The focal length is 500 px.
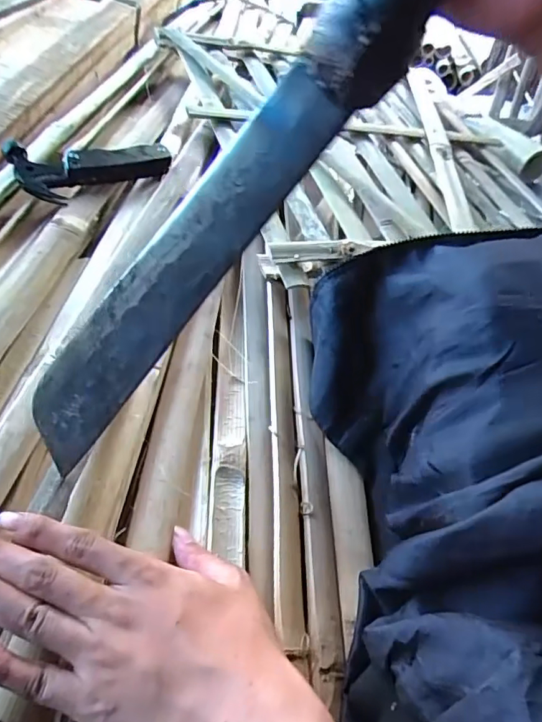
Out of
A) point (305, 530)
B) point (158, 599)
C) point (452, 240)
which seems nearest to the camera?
point (158, 599)

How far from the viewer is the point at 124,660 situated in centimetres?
23.5

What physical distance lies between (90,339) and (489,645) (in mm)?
267

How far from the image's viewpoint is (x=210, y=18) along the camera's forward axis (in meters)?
0.886

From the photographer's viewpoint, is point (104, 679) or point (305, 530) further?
point (305, 530)

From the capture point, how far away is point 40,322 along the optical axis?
1.313ft

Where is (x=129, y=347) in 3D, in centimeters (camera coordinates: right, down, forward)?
(-7.2, -0.7, 25.5)

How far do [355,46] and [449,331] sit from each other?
0.241 m

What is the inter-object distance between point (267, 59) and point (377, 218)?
366 millimetres

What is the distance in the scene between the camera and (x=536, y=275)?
1.180 ft

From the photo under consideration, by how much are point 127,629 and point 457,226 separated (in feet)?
1.944

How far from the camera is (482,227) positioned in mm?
635

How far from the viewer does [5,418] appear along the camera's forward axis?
32.7 cm

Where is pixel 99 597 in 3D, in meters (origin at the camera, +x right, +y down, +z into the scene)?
(-0.089, 0.123, 0.253)

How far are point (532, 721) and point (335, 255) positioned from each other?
1.280 ft

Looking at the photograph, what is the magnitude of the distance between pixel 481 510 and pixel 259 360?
0.738 feet

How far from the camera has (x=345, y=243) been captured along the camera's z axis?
0.504 m

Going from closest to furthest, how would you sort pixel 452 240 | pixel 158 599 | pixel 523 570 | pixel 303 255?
pixel 158 599, pixel 523 570, pixel 452 240, pixel 303 255

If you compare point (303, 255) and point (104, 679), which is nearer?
point (104, 679)

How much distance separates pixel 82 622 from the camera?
245 millimetres

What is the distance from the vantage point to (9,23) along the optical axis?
77.3 cm

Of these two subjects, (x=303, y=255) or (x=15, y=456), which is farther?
(x=303, y=255)

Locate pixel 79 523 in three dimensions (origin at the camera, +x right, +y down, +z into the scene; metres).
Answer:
(-0.118, 0.101, 0.305)
